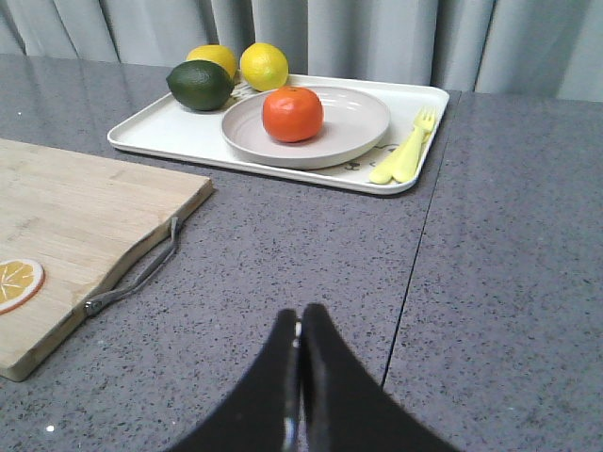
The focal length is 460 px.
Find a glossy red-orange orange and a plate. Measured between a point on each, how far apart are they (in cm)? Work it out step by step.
Glossy red-orange orange: pixel (292, 112), depth ~ 50.7 cm
Plate: pixel (356, 118), depth ~ 58.2 cm
Difference in the image plane ~ 7.9 cm
Depth difference = 58.2 - 50.7 = 7.5 cm
Distance = sqrt(difference in the image plane**2 + depth difference**2) = sqrt(7.9**2 + 7.5**2) = 10.9 cm
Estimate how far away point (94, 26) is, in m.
0.821
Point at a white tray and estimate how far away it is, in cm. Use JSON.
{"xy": [166, 129], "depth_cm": 60.8}
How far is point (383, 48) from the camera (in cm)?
68.4
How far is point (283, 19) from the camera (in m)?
0.728
